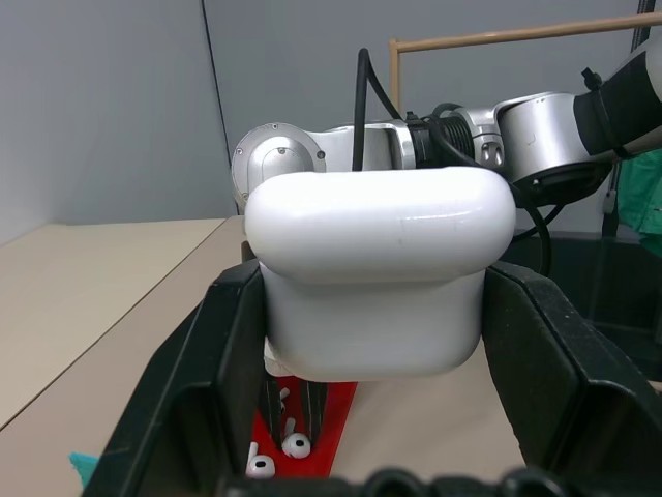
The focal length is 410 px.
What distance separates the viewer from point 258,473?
0.242m

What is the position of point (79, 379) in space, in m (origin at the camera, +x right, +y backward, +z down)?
(-0.226, -0.356, 0.116)

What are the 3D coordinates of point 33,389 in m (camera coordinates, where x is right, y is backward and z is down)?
(-0.260, -0.347, 0.123)

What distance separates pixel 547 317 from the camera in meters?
0.069

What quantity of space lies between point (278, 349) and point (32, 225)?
0.923 meters

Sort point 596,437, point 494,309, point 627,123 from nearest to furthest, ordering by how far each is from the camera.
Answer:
1. point 596,437
2. point 494,309
3. point 627,123

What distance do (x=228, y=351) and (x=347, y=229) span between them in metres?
0.030

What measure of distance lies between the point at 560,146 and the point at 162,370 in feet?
0.959

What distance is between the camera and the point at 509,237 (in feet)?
0.254

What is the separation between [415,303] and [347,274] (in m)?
0.019

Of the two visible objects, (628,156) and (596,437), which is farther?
(628,156)

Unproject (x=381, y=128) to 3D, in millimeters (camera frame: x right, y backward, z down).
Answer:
(33, -282, -83)

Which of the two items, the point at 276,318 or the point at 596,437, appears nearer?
the point at 596,437

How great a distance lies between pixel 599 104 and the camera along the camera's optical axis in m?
0.263

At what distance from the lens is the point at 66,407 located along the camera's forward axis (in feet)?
1.062

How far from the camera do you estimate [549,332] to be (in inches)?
2.60

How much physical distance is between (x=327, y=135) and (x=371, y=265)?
20.0 centimetres

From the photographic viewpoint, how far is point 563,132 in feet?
0.906

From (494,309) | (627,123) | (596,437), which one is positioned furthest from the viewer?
(627,123)

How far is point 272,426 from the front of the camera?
258mm

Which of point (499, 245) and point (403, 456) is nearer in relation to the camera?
point (499, 245)

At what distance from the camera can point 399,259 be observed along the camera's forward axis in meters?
0.077
